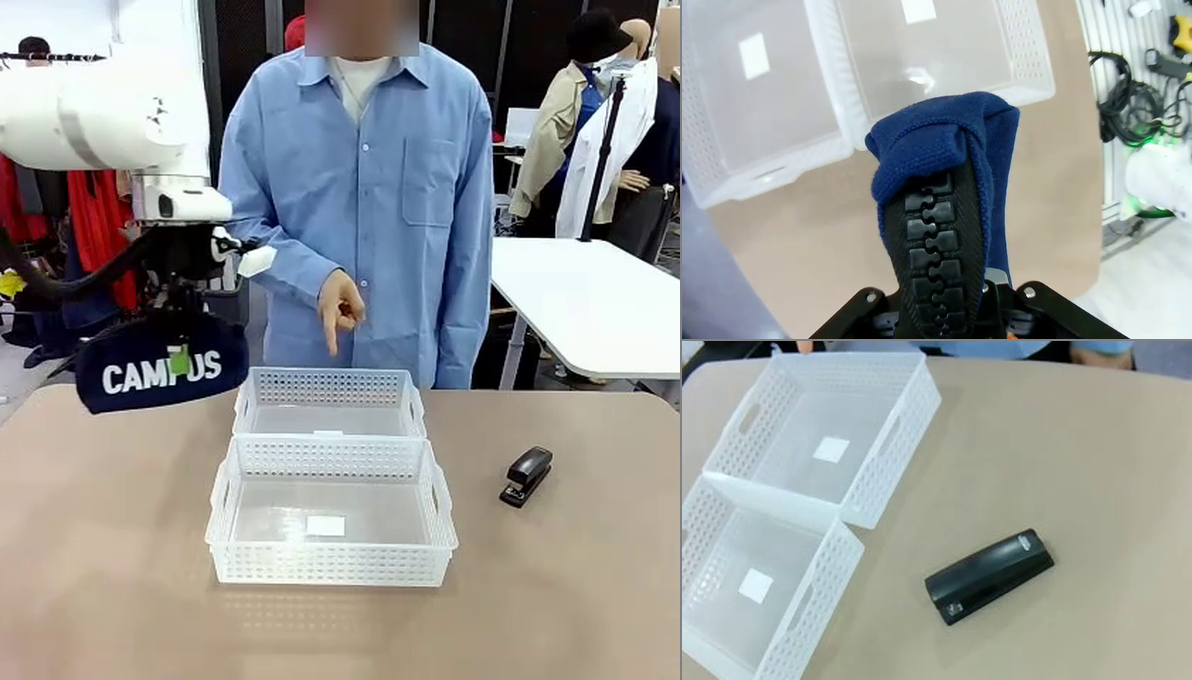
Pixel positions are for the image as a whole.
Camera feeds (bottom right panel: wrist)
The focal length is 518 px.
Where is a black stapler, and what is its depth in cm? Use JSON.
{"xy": [990, 576], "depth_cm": 45.7}
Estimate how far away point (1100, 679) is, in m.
0.414
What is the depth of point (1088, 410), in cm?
51.6
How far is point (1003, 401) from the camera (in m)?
0.574
